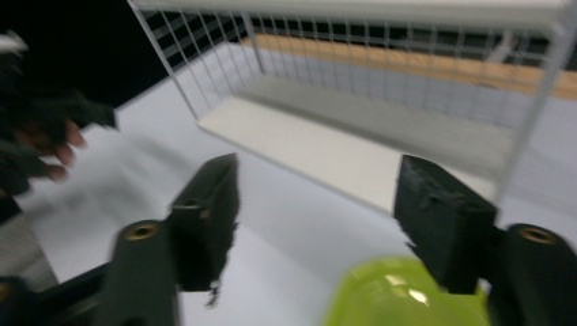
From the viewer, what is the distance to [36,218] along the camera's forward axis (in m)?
0.404

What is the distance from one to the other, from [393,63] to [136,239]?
493mm

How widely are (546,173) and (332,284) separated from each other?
22.9 cm

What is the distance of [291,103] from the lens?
0.435 metres

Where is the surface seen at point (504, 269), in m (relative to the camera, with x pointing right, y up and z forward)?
(0.044, -0.022, 0.060)

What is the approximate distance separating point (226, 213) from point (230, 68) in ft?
1.858

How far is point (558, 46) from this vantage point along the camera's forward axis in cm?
12.0

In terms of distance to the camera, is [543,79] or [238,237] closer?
[543,79]

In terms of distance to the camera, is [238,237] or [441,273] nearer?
[441,273]

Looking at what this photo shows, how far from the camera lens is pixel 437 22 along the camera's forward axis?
0.142m

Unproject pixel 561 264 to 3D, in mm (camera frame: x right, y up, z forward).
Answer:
(52, -19, 56)

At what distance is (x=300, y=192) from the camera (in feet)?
1.094

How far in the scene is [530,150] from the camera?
30.1cm

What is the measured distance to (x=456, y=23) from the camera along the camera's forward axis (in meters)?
0.137

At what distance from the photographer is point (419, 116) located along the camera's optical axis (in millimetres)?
355

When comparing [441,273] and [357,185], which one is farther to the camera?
[357,185]

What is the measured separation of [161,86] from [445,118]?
0.537 m
